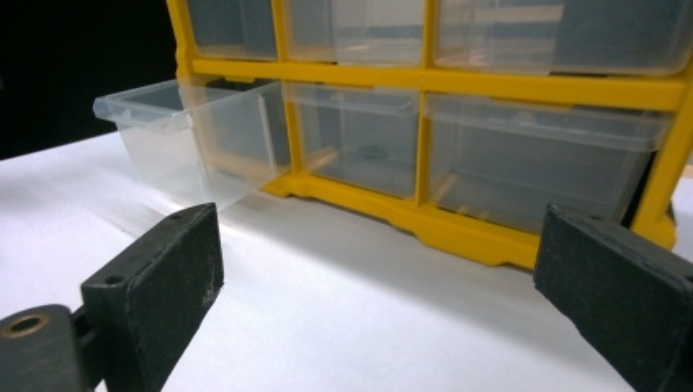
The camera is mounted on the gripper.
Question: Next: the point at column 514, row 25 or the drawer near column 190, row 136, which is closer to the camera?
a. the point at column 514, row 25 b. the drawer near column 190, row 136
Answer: a. the point at column 514, row 25

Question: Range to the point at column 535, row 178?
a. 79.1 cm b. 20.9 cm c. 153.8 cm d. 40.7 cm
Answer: b. 20.9 cm

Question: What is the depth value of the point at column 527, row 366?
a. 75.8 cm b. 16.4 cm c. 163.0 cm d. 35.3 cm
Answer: b. 16.4 cm

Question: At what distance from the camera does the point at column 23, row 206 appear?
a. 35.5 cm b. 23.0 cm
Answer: a. 35.5 cm

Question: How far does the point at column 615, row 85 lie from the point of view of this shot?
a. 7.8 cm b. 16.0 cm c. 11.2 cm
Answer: b. 16.0 cm

